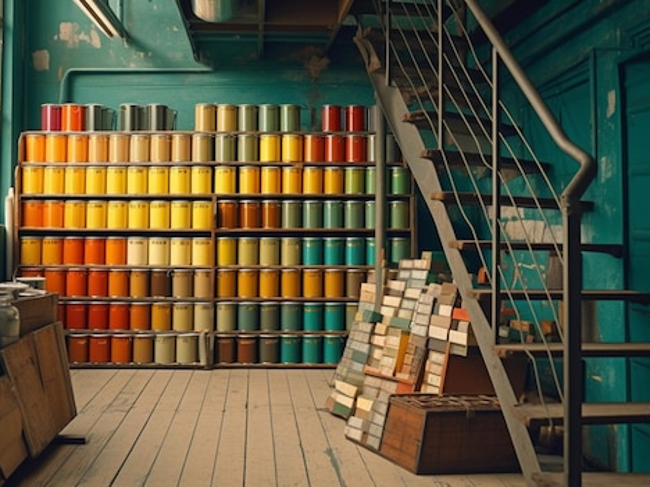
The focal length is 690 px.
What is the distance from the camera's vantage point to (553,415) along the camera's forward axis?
2.61 meters

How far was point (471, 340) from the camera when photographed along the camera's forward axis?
4235mm

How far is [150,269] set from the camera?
6.53 metres

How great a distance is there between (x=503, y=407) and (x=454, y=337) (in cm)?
130

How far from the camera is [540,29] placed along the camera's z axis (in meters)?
4.89

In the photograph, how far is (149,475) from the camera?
358 centimetres

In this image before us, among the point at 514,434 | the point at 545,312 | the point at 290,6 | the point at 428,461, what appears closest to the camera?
the point at 514,434

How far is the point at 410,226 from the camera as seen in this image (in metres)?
6.60

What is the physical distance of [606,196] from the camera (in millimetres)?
4057

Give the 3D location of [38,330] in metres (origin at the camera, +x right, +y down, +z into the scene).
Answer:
(-1.65, 0.50, 3.89)

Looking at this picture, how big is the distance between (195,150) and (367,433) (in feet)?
11.6

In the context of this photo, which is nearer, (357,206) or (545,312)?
(545,312)

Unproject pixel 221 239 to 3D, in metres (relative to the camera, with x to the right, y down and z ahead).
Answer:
(-1.00, -0.04, 6.58)

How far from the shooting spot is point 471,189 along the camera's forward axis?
6.81 m

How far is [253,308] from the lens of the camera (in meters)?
6.53

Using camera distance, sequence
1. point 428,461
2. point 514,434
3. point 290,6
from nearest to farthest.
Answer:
point 514,434 → point 428,461 → point 290,6

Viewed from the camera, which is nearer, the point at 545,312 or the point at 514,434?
the point at 514,434

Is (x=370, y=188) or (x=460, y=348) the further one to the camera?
(x=370, y=188)

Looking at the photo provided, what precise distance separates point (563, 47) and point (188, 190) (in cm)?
359

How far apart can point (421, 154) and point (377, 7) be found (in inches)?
73.5

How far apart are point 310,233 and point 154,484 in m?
3.81

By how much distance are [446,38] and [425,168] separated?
1321mm

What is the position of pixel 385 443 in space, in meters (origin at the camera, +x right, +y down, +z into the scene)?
(0.35, 1.15, 3.97)
